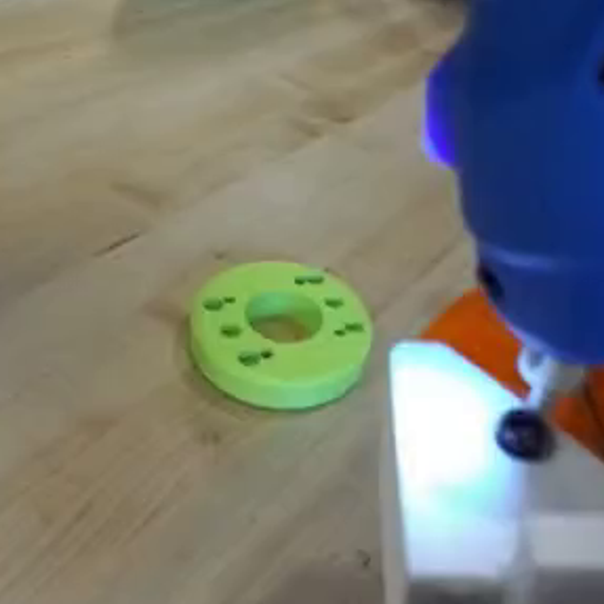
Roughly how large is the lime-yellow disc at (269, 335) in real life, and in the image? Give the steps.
Physical size ≈ 8.4 cm
Opposite edges: (190, 335), (371, 335)
Size in pixels = 371 − 190 = 181 px
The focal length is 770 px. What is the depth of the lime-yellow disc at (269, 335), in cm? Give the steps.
Depth = focal length × physical size ÷ size in pixels = 770 × 8.4 ÷ 181 = 35.7 cm
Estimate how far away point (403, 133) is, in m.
0.57
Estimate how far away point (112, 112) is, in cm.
51.3
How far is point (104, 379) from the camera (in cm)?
34.1
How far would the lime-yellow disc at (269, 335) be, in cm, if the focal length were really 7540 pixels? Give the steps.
Depth = focal length × physical size ÷ size in pixels = 7540 × 8.4 ÷ 181 = 349.9 cm
